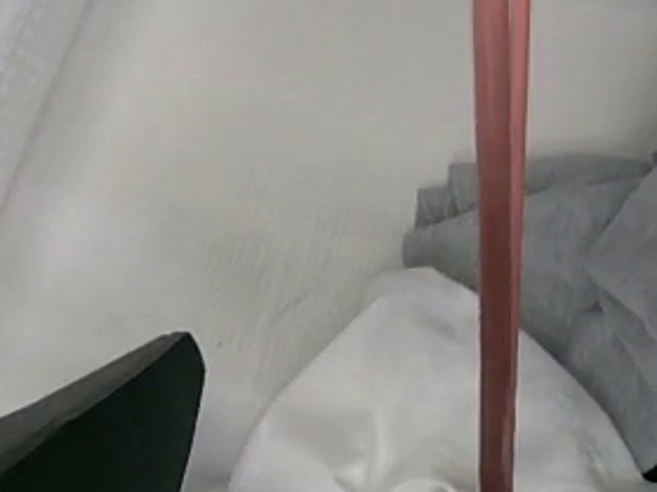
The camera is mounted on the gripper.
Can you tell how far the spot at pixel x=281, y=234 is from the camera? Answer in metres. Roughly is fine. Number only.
0.51
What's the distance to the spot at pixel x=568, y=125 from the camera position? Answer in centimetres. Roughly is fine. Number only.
48
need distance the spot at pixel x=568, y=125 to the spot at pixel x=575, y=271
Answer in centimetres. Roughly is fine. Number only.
8
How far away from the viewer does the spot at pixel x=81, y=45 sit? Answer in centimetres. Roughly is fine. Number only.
56
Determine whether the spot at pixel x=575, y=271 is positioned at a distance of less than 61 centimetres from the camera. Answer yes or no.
Yes
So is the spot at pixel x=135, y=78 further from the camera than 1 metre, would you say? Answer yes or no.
No
